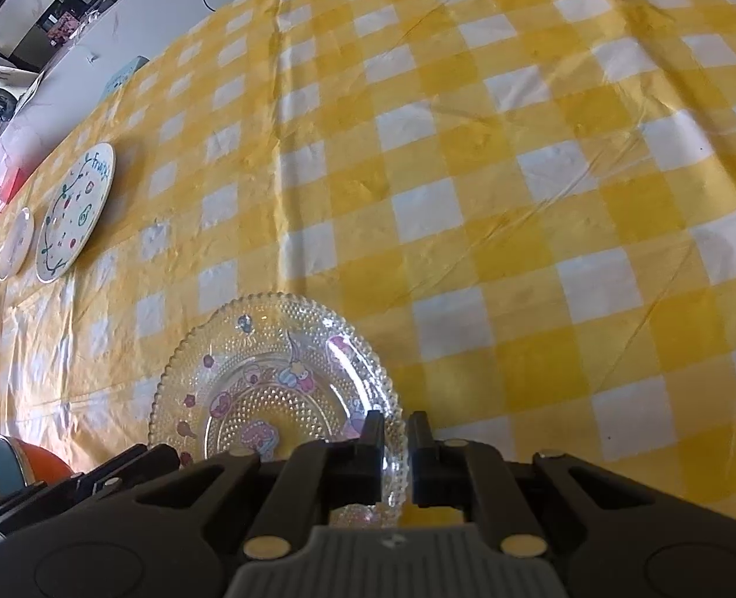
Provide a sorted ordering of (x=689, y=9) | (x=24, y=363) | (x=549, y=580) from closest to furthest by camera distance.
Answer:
(x=549, y=580)
(x=689, y=9)
(x=24, y=363)

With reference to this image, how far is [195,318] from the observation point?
9.52 inches

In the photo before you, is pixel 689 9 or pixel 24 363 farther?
pixel 24 363

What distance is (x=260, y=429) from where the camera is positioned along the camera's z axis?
0.580 feet

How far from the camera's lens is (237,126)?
0.28 meters

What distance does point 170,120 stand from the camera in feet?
1.08

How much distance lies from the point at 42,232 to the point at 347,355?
416 millimetres

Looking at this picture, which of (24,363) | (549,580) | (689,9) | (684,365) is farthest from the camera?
(24,363)

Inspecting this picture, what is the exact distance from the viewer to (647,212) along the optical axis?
15.6 centimetres

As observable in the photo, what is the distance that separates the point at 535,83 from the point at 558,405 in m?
0.16

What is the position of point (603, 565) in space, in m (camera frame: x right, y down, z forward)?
(0.032, 0.037, 0.046)

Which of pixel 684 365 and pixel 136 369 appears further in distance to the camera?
pixel 136 369

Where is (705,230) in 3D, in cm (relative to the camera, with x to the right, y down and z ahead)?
(14.2, -3.1, 14.3)

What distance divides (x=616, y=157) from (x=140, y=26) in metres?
1.60

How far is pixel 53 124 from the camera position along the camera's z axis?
1.38 metres

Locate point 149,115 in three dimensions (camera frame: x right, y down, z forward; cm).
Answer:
(-20.9, -17.5, 35.3)

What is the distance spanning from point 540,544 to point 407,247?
0.515ft

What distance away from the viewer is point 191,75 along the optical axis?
1.122 ft

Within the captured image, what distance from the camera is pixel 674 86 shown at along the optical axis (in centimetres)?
16.2

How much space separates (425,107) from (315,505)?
208 millimetres

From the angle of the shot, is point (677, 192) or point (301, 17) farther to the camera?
point (301, 17)

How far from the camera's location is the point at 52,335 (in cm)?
32.2

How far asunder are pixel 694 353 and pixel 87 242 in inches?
16.93
